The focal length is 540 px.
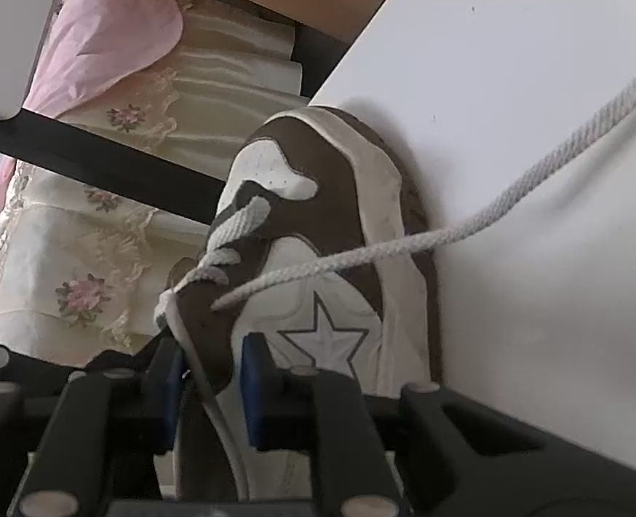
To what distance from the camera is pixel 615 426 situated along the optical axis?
0.144m

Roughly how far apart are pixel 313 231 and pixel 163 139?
55.5 centimetres

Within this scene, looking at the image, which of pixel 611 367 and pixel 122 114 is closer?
pixel 611 367

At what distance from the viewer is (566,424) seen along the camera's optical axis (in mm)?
159

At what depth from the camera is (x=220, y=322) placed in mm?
169

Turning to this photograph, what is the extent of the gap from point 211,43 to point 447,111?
79.6 cm

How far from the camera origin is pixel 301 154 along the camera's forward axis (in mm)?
252

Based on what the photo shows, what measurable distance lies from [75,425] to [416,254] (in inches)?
6.81

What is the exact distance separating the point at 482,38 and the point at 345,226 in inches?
4.32

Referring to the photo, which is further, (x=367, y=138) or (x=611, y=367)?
(x=367, y=138)

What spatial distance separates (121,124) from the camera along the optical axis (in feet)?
2.268

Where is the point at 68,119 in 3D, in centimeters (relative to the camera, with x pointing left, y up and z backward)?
(33.0, 18.7, -65.4)

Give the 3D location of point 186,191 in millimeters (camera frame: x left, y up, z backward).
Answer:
(105, 53, -424)

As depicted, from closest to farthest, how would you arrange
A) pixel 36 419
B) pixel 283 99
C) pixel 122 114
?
pixel 36 419 → pixel 122 114 → pixel 283 99

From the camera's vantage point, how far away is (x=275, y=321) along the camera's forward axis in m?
0.185

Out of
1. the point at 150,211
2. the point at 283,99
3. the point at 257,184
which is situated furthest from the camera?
the point at 283,99

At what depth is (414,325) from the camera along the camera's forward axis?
20.5 cm

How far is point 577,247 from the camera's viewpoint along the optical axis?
172 millimetres

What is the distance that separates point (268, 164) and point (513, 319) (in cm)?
13.4

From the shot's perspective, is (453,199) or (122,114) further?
(122,114)

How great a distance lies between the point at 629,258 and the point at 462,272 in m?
0.075

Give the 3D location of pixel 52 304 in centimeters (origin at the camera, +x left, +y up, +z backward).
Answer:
(26.1, -4.9, -49.1)

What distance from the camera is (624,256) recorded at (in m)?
0.155
